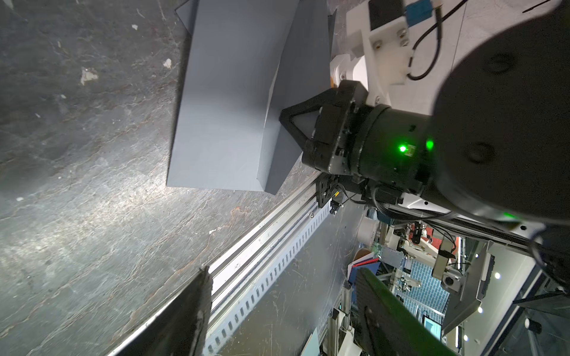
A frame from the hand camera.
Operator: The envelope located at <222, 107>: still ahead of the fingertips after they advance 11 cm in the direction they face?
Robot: yes
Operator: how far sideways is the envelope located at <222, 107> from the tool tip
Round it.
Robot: left: 6 cm
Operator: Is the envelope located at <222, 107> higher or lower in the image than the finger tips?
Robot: higher
